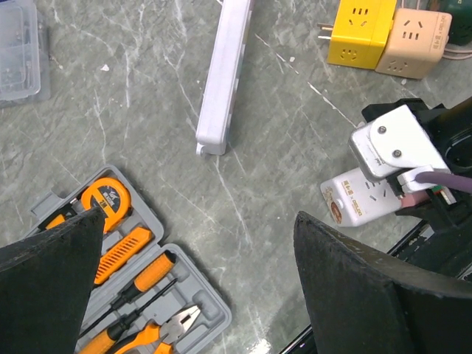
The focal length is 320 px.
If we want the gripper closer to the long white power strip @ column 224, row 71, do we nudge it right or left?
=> right
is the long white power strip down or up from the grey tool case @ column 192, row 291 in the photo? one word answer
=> up
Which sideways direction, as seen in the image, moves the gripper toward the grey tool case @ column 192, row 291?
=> left
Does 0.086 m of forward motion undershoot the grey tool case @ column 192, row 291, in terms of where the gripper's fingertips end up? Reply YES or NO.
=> NO
